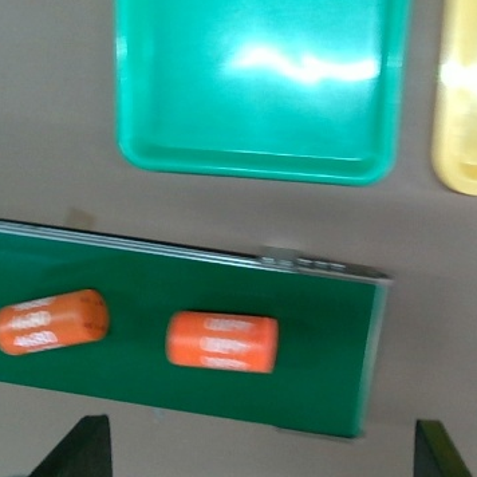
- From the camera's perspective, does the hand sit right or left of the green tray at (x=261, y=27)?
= right
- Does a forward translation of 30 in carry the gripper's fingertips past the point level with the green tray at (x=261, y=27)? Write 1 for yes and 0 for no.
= 1
